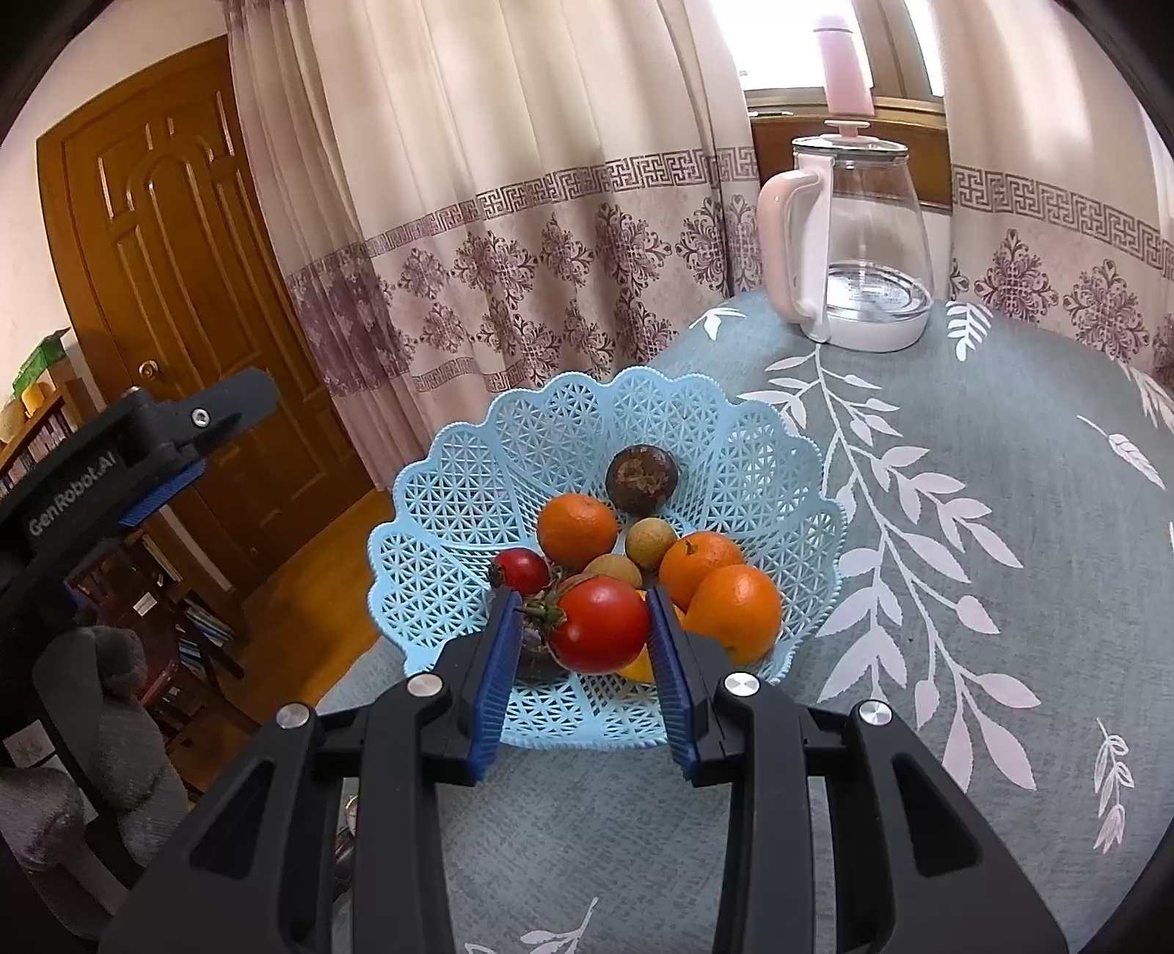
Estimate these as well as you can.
Which of the two gets the smaller horizontal pixel coordinate, the small red tomato at pixel <523, 571> or the pink handle?
The small red tomato.
Does the large red tomato at pixel <600, 624> fail to be nearer the camera than the pink handle?
No.
If the camera pans right, will the pink handle drift toward the middle of the frame?
Yes.
